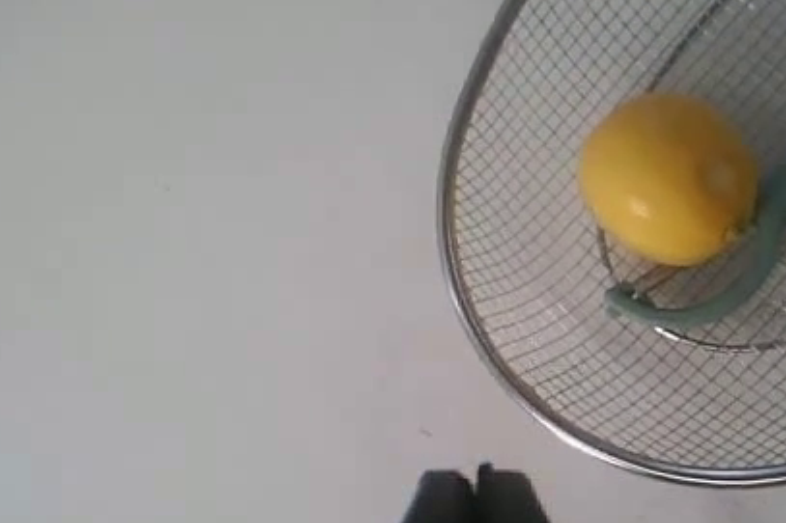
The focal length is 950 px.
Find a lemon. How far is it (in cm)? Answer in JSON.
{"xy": [667, 166], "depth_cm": 31.7}
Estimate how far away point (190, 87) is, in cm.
45.2
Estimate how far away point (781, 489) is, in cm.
34.7
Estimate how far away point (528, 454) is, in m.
0.38
